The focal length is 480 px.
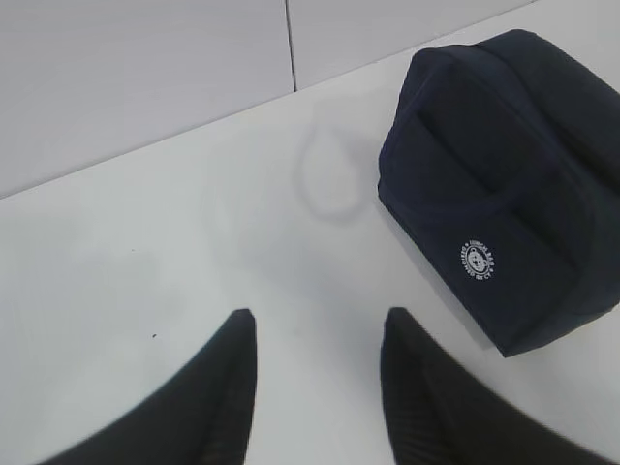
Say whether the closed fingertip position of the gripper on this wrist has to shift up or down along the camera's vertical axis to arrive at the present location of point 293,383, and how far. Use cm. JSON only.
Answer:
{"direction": "down", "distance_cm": 11.4}

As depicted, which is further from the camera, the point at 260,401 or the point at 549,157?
the point at 260,401

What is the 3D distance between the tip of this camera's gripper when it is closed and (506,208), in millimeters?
288

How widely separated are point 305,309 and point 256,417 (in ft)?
0.34

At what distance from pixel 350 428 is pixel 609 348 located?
23.9 centimetres

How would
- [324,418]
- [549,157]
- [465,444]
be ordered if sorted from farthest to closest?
[324,418] > [549,157] > [465,444]

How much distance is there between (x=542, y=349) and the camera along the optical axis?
0.42 metres

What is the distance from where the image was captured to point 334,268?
1.581 ft

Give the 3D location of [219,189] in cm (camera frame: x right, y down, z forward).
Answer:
(-10.4, -3.1, 54.9)

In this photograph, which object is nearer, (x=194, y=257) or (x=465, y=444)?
(x=465, y=444)

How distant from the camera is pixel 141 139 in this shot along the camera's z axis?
58.0cm

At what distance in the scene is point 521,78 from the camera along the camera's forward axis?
37.1 cm

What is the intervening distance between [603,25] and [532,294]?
535 millimetres

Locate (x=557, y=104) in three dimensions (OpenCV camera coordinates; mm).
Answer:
(187, -85, 362)

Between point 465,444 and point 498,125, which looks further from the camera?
point 498,125

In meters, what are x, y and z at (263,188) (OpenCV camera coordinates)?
(-0.053, -0.032, 0.547)

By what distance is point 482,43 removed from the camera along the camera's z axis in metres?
0.38

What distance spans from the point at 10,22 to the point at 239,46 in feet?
0.73

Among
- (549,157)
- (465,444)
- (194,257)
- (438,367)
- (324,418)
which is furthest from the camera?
(194,257)

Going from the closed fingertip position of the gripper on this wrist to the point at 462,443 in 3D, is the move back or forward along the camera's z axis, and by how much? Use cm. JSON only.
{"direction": "back", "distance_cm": 5.5}

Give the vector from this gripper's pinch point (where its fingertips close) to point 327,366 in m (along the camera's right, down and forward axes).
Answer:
(0.014, 0.102, 0.304)

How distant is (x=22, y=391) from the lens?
0.42 metres

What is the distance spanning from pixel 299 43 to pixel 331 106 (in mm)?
88

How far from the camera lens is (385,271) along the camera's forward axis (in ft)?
1.56

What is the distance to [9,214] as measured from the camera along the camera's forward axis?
1.776 feet

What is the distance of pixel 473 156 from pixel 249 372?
0.31m

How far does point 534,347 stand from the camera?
1.235 feet
